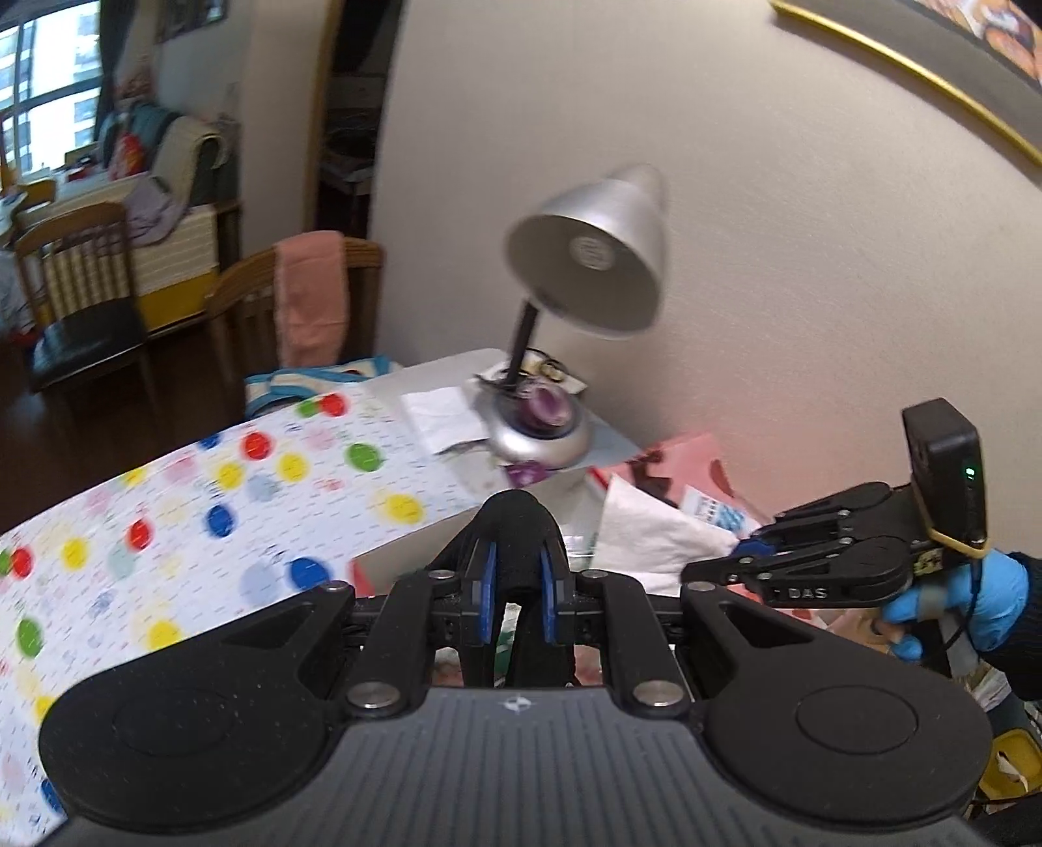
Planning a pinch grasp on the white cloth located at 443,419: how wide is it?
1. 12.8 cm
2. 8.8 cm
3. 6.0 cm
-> 2.
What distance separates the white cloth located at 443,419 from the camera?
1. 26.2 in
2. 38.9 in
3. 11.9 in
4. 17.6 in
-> 1.
